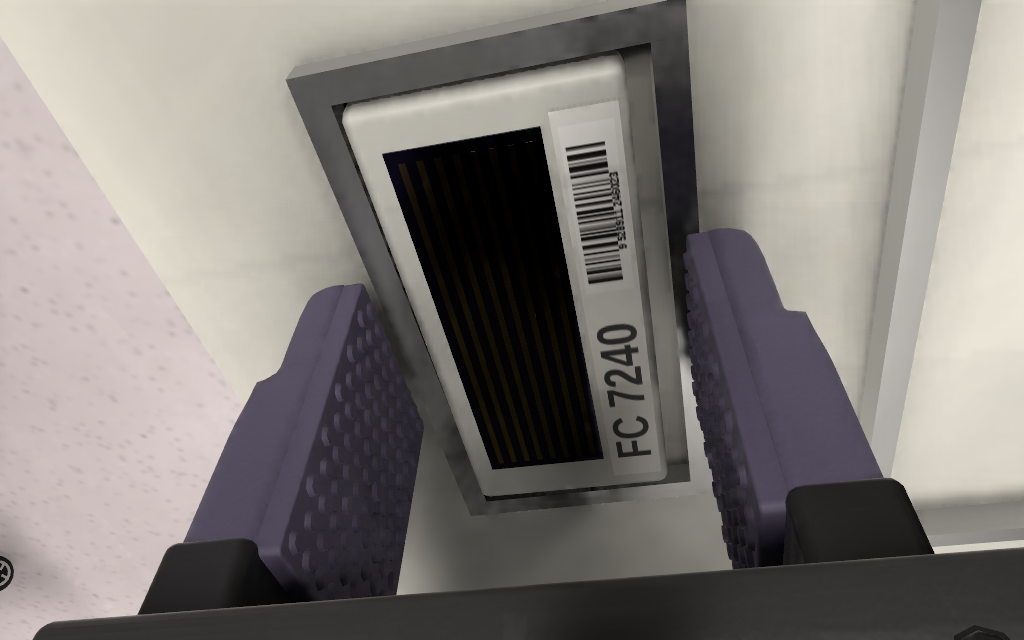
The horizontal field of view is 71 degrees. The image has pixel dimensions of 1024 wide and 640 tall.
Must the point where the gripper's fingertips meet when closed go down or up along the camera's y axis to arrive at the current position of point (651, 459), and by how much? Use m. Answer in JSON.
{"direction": "down", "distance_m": 0.025}

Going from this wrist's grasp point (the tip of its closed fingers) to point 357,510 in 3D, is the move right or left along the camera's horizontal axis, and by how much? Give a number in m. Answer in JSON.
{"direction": "left", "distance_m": 0.028}

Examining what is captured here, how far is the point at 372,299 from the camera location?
137 millimetres

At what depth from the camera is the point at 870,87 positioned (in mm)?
107

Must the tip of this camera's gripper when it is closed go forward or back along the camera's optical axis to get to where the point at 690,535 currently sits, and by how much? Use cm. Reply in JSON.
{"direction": "forward", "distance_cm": 5.2}

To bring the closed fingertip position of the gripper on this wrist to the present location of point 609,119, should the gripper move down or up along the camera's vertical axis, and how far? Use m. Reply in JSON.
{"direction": "up", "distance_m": 0.032}

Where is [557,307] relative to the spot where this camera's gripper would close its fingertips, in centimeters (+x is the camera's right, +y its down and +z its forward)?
(0.3, -0.6, -0.5)

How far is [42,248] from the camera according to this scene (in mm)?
1632

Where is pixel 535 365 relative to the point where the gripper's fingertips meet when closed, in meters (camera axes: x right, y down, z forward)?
(-0.001, 0.005, 0.004)

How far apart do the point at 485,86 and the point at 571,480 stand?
3.52 inches

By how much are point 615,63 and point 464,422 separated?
0.253 feet

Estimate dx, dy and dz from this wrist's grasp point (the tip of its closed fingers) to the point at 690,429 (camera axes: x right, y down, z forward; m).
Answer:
(0.032, 0.019, 0.019)

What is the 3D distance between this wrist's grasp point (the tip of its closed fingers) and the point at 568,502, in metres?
0.054

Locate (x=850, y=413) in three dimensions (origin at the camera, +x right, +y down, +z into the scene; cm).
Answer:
(3.8, 1.1, 8.2)

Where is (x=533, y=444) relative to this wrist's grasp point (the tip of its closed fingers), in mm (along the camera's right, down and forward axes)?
(0, 22, 19)

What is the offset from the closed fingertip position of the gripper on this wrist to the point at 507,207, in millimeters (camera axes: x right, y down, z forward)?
(-6, -21, -18)

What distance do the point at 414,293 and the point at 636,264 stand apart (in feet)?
0.126

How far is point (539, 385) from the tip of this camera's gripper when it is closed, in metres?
0.012

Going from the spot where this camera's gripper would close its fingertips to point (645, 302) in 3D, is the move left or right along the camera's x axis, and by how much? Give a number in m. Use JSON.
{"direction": "right", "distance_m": 0.018}

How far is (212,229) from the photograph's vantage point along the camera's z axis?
5.05 inches
